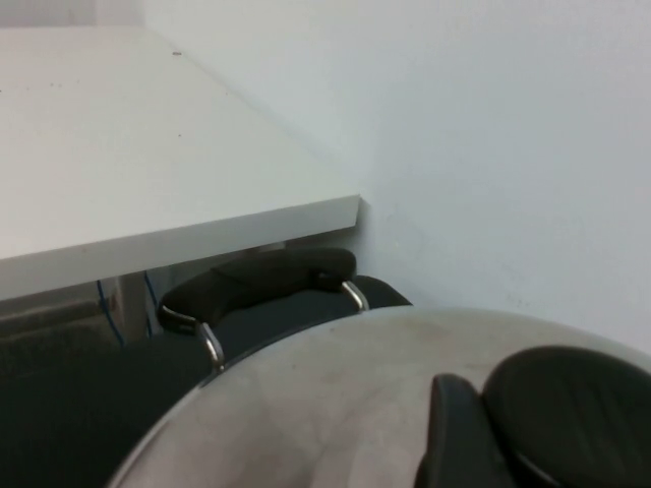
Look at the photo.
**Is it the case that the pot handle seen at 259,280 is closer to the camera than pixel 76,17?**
yes

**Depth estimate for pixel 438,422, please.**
97 mm

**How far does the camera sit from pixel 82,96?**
724 mm

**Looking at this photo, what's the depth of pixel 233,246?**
555 mm

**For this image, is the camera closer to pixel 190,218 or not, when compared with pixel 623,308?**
no

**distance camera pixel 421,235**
548 mm

